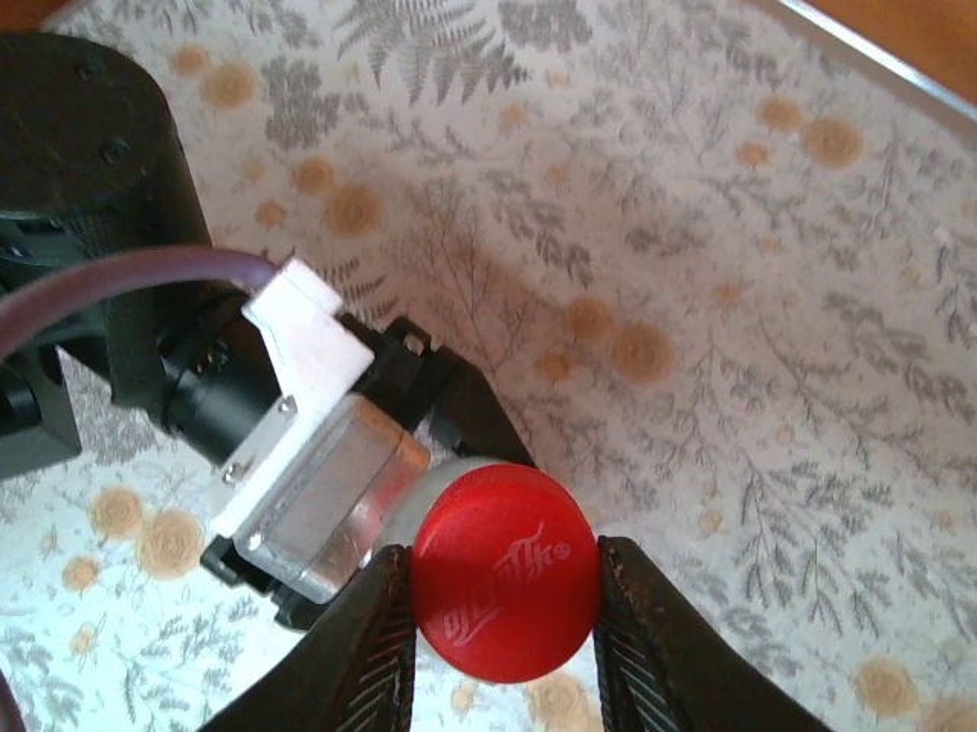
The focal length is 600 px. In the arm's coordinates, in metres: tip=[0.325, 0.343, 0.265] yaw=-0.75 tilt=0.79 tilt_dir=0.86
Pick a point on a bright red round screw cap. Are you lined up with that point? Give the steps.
Bright red round screw cap: pixel (507, 560)
Going straight down, the gripper lands at: (503, 570)
Gap right in the picture ~ 0.001 m
Gap up in the picture ~ 0.001 m
Picture right, in the arm's axes = (cos(yaw), sin(yaw)) = (cos(-0.75), sin(-0.75)) = (0.732, -0.682)
Picture up, in the arm's axes = (-sin(yaw), cos(yaw)) = (0.682, 0.732)
Move = gap right * picture right + gap up * picture up = 0.001 * (0.732, -0.682) + 0.001 * (0.682, 0.732) = (0.001, 0.000) m
Target = tip + move = (0.325, 0.343) + (0.001, 0.000) = (0.326, 0.343) m
Distance to move = sqrt(0.001**2 + 0.000**2) = 0.001 m
Lined up (within 0.02 m)? 0.001 < 0.02, so yes
